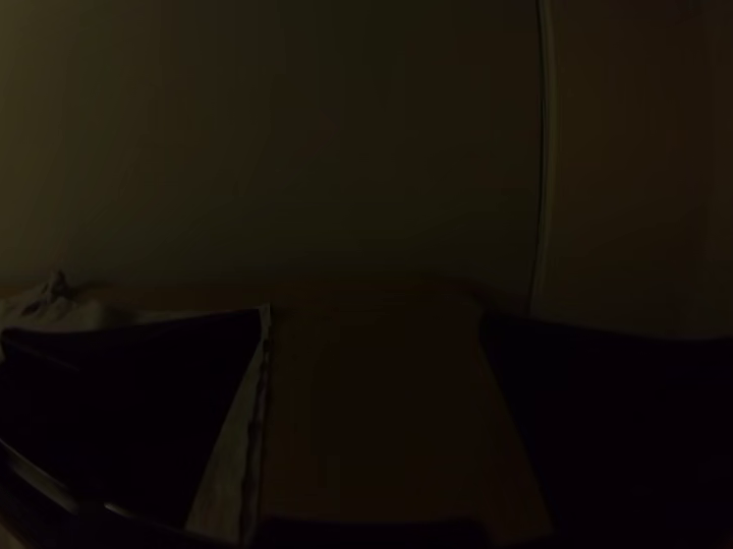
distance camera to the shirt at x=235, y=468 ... 21.4 centimetres.
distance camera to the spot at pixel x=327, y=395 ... 30.2 centimetres.
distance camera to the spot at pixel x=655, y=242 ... 50.0 centimetres.
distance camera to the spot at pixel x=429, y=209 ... 61.5 centimetres.
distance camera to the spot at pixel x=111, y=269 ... 52.7 centimetres.
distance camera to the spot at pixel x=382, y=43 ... 49.8 centimetres.
